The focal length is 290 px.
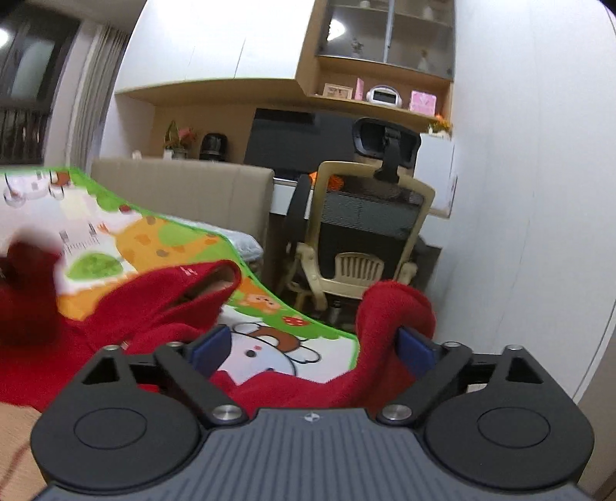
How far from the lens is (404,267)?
1151 millimetres

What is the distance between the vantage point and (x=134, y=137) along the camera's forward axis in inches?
73.39

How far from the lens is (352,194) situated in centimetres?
105.4

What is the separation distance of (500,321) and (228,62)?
1.859 m

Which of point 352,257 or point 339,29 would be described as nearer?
point 352,257

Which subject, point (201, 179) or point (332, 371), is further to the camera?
point (201, 179)

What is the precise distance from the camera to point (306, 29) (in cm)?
128.3

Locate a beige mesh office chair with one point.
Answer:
[369, 239]

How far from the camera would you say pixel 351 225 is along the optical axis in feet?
3.680

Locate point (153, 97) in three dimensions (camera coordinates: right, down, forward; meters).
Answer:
(-1.224, -1.261, 1.706)

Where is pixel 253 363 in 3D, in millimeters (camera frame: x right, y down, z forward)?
(-83, 145, 385)

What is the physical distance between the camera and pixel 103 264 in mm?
591

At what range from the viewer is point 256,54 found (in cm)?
135.0

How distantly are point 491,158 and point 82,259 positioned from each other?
134.5 cm

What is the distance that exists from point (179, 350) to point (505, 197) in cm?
96.8

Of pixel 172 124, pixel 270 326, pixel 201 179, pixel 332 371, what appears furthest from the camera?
pixel 172 124

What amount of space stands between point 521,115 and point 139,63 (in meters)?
2.328

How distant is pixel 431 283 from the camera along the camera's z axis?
4.865 feet
